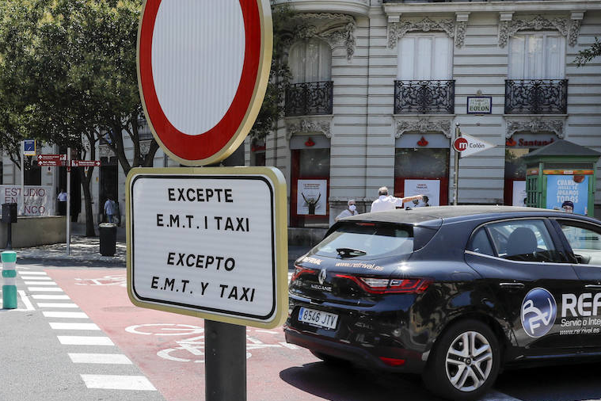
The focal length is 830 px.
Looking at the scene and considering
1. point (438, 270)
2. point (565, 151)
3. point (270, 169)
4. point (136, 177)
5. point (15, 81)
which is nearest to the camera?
point (270, 169)

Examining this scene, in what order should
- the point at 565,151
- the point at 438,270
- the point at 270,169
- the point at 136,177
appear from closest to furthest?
the point at 270,169 < the point at 136,177 < the point at 438,270 < the point at 565,151

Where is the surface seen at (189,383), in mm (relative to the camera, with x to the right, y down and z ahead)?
(-999, 1644, 7383)

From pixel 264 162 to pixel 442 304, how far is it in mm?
22458

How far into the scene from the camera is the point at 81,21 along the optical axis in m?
24.2

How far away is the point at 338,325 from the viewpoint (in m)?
6.85

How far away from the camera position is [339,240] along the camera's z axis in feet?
24.5

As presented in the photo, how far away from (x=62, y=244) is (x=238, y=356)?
2639 cm

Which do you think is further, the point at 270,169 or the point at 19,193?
the point at 19,193

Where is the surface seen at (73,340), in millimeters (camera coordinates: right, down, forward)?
(-2613, 1608, 9364)

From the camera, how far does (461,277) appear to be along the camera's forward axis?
676cm

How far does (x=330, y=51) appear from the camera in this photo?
27.3m

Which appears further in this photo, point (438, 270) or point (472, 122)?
point (472, 122)

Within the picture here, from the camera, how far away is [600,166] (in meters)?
26.5

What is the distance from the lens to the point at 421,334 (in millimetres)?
6550

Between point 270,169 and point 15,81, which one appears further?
point 15,81

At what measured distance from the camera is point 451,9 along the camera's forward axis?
26.4 meters

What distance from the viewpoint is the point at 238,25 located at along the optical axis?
6.81 ft

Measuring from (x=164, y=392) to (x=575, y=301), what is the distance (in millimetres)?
3639

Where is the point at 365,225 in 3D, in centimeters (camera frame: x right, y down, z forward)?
(58, 22, 741)

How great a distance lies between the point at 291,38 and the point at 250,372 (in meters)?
20.4

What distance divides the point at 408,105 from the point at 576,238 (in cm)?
1938

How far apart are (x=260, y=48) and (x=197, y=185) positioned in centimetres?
40
